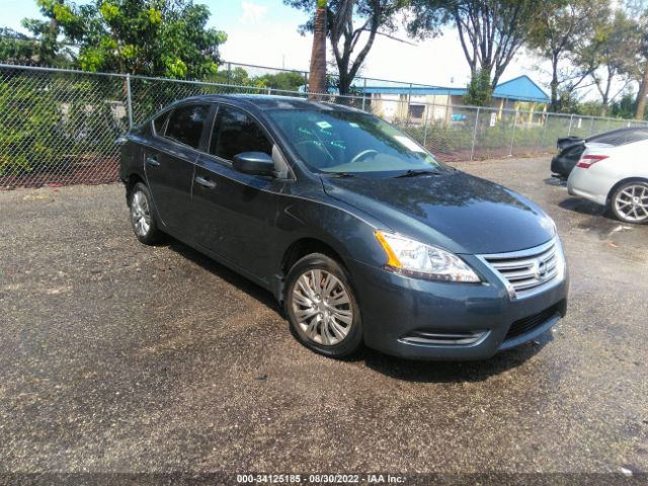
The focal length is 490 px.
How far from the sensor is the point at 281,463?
233 cm

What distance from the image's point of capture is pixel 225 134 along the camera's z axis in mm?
4066

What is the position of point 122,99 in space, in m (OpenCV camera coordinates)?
(-3.65, -2.59, 8.93)

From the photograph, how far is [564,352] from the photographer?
3510 mm

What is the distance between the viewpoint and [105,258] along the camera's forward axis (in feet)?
16.3

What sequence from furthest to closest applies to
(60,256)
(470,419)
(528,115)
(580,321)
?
(528,115)
(60,256)
(580,321)
(470,419)

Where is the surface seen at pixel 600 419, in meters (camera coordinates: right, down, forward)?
(1.56, 0.99, 2.78)

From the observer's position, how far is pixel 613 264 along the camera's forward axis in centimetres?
577

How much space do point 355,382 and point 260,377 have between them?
0.58 m

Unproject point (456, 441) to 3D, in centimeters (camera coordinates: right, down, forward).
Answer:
(68, 102, 253)

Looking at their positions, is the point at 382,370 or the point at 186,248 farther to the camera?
the point at 186,248

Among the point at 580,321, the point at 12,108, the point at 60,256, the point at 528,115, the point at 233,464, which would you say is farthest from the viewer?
the point at 528,115

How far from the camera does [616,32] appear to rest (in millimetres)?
36406

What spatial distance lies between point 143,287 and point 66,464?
2200 millimetres

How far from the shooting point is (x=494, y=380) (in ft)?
10.2

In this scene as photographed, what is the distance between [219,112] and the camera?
4.19m

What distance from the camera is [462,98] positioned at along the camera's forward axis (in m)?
23.7

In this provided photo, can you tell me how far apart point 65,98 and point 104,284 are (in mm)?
5484

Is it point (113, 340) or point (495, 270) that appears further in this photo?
point (113, 340)

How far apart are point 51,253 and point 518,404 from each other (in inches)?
181

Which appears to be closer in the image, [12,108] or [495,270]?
[495,270]

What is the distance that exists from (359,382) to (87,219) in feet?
16.3

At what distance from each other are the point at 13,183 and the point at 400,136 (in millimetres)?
6731
